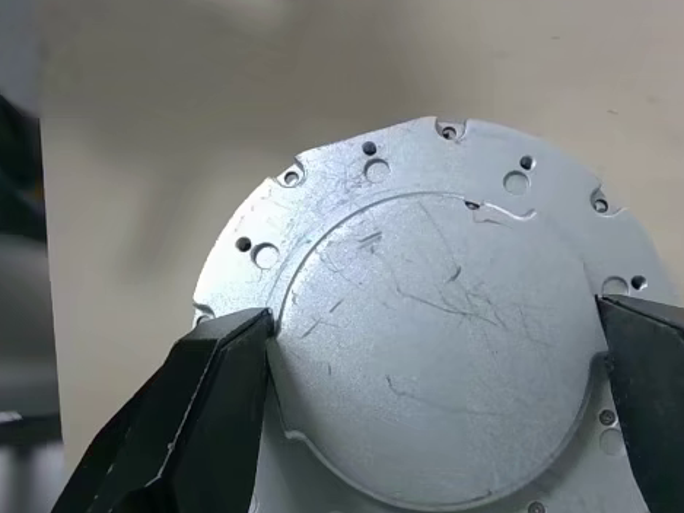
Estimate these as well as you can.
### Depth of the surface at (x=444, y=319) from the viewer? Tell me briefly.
Seen from the camera, the surface at (x=444, y=319) lies at a depth of 3.7 in.

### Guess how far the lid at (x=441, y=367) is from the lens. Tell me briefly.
Along the camera's viewing axis, the lid at (x=441, y=367) is 3.7 in out.

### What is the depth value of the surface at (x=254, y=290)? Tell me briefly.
From the viewpoint of this photo, the surface at (x=254, y=290) is 4.0 in away.

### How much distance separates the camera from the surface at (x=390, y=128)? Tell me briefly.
The z-distance from the camera to the surface at (x=390, y=128) is 4.1 in.

